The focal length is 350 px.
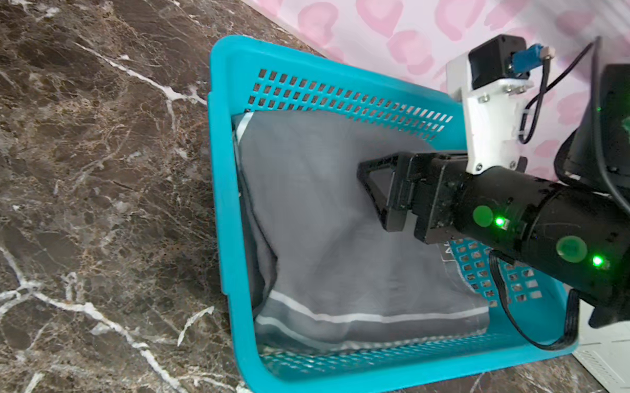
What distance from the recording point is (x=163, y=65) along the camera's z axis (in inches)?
14.59

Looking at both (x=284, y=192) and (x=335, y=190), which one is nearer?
(x=284, y=192)

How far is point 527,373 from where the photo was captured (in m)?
0.461

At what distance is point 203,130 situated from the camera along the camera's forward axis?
36.3cm

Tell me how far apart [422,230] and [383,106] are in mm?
144

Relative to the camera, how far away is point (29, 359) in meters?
0.207

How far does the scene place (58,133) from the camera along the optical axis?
0.280 m

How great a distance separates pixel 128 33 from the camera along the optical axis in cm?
36.5

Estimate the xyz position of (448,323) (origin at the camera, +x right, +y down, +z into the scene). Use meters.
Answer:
(0.111, 0.103, 0.317)

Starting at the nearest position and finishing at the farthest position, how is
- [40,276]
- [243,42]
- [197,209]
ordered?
[40,276]
[243,42]
[197,209]

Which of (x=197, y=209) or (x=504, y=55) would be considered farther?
(x=197, y=209)

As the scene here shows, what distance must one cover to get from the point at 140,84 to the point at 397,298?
1.023 feet

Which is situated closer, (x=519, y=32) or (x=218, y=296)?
(x=218, y=296)

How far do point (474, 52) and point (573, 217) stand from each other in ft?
0.407

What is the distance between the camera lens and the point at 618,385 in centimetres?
51.7

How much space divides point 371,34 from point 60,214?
0.440m

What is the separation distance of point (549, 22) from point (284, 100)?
364 mm

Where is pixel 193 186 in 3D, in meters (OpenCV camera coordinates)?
(-0.119, -0.009, 0.328)

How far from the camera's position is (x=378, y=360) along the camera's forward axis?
250 mm

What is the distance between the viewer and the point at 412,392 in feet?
1.180

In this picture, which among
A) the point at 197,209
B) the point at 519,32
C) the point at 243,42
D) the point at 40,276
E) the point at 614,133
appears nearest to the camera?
the point at 614,133

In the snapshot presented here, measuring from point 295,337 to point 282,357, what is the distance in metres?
0.018

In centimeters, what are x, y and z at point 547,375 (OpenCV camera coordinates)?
(28.5, 21.3, 47.8)
